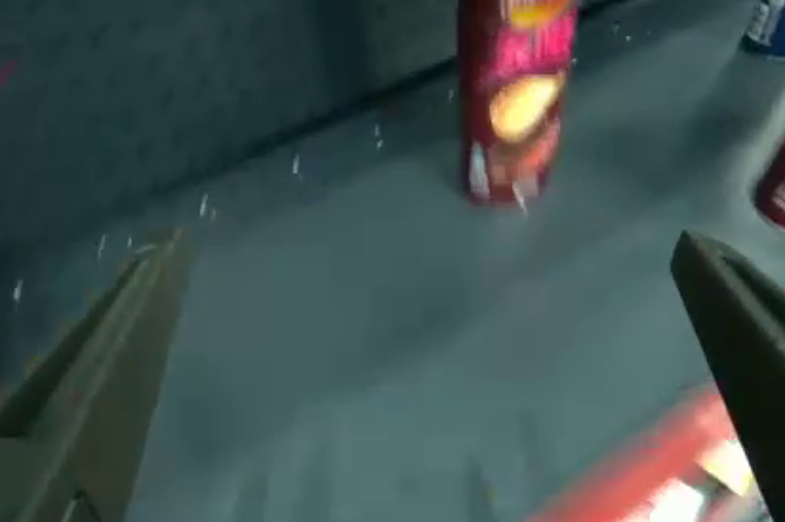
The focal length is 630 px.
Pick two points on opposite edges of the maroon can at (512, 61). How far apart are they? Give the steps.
True size: about 6.5 cm
Edge pixels: (459, 59), (569, 64)
Apparent size = sqrt((569 - 459)^2 + (64 - 59)^2) = 110 px
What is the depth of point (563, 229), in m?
0.431
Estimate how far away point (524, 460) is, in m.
0.311
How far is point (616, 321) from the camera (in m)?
0.370
